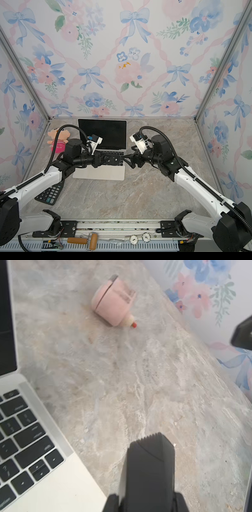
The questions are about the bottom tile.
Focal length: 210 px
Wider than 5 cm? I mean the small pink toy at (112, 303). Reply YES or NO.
YES.
